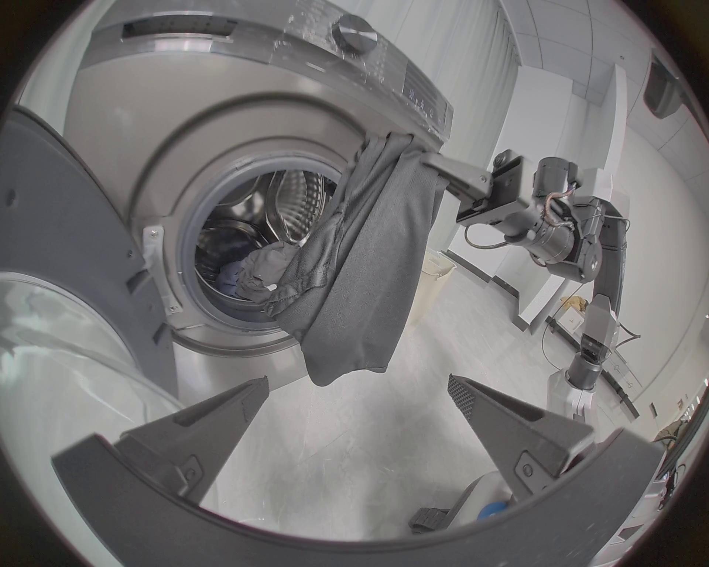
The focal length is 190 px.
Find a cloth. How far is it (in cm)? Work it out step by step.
Location: (343, 296)
Opposite edges: (314, 230), (415, 291)
Span in pixels = √((415 - 314)² + (291 - 230)²) = 118 px
Physical span ≈ 11.7 cm
Distance from the camera = focal length · physical span / span in pixels = 190 · 11.7 / 118 = 18.8 cm
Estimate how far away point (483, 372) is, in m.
0.834
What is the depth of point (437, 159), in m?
0.148
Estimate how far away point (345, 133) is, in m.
0.223
